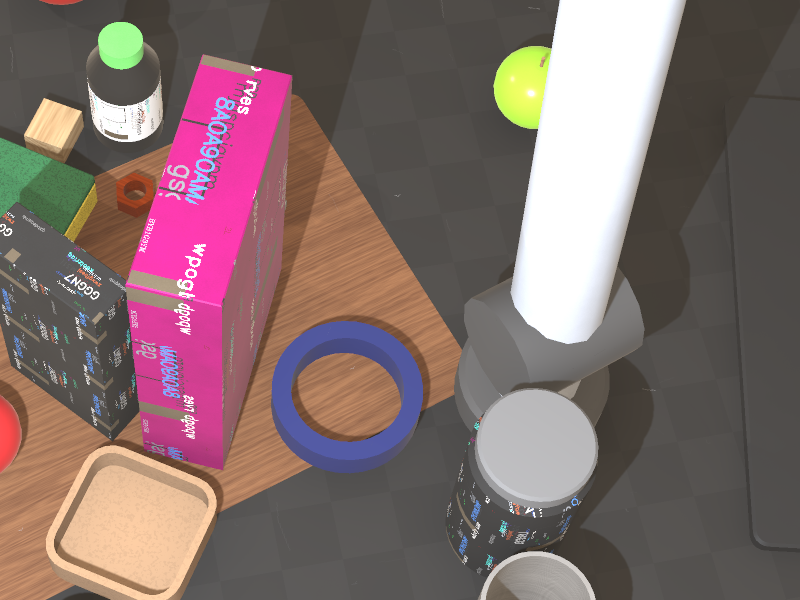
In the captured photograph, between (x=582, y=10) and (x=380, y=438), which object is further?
(x=380, y=438)

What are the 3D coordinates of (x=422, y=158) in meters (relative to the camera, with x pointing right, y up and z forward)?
(0.017, 0.104, 1.293)

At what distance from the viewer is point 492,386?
1176mm

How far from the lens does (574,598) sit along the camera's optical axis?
1.084m

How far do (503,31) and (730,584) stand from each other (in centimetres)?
45.8

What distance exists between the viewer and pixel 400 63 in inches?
52.32

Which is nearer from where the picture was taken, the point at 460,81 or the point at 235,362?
the point at 235,362

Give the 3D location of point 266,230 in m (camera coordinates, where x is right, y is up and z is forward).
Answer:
(-0.082, 0.043, 1.084)

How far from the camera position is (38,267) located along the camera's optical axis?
40.38 inches

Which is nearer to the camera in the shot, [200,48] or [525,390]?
[525,390]

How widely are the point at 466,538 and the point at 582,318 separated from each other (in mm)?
166

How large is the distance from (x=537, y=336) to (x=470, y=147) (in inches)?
10.49

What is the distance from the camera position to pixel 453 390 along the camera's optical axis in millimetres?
1210

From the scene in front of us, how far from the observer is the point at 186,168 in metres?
0.989

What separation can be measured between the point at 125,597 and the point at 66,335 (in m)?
0.174

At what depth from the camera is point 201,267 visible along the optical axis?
96.1 cm

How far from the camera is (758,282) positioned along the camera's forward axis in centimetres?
125.6
